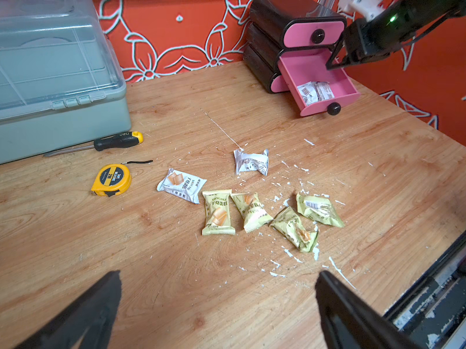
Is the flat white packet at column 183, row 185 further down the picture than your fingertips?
No.
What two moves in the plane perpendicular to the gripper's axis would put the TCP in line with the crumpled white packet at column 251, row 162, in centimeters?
7.5 cm to the right and 8.4 cm down.
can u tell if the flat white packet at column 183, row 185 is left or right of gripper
Left.
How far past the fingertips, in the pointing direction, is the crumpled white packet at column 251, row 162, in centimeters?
30.7 cm.
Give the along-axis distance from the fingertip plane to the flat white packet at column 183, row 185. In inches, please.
9.8 in.
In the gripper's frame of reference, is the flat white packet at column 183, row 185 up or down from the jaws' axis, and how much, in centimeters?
10.1 cm down.
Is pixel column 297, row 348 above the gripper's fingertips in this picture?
No.
